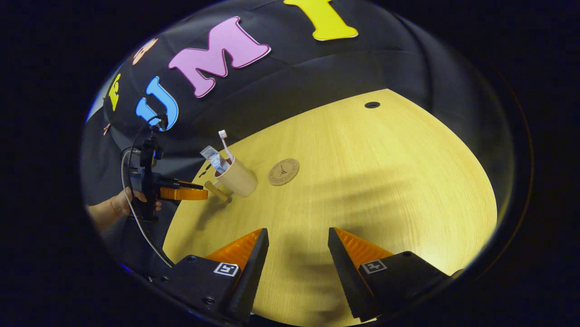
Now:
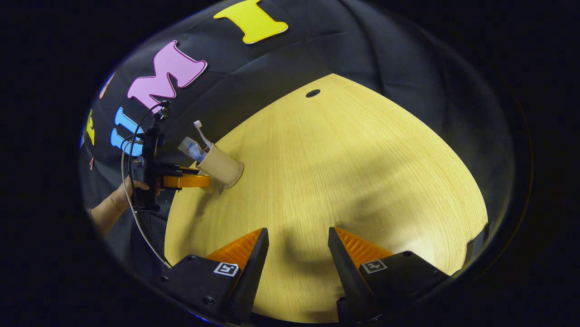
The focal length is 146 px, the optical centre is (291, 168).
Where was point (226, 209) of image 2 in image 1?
[275, 206]
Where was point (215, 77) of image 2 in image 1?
[275, 65]
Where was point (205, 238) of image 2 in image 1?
[238, 235]
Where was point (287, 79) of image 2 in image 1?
[347, 85]
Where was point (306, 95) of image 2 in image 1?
[365, 105]
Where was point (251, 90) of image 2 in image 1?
[310, 87]
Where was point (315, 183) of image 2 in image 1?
[391, 192]
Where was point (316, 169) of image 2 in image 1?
[392, 180]
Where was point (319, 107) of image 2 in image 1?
[384, 120]
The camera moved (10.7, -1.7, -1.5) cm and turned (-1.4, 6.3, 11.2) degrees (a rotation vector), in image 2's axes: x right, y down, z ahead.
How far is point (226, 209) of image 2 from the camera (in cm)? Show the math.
Match in image 1: (275, 206)
Lens distortion: too large to triangulate
Depth ≈ 31.3 cm
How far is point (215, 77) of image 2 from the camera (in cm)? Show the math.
Match in image 1: (275, 65)
Lens distortion: too large to triangulate
Depth ≈ 38.5 cm
